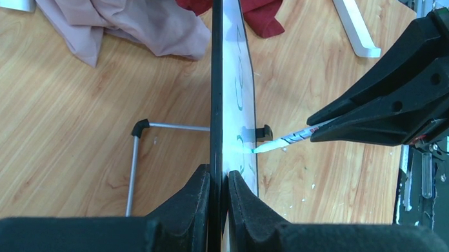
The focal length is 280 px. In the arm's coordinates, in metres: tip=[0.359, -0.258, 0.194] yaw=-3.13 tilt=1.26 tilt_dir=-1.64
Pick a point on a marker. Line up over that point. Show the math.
Marker: at (301, 135)
Where the gripper would land: (219, 173)
Offset right in the image ≈ 0.101 m
Offset up in the image ≈ 0.064 m
Image right, in the arm's axes = (cos(yaw), sin(yaw)) = (cos(-3.13), sin(-3.13)) = (-1.000, -0.012)
Image up, in the arm's axes = (-sin(yaw), cos(yaw)) = (0.012, -1.000)
Move = offset right × image right + offset up × image up = 0.101 × (-1.000, -0.012) + 0.064 × (0.012, -1.000) = (-0.100, -0.065) m
Goal = tip + move = (0.359, -0.258) + (-0.100, -0.065) = (0.259, -0.323) m
Length of the move = √((-0.100)² + (-0.065)²) = 0.119 m
Lined up before moving (within 0.02 m)? 0.119 ≥ 0.02, so no
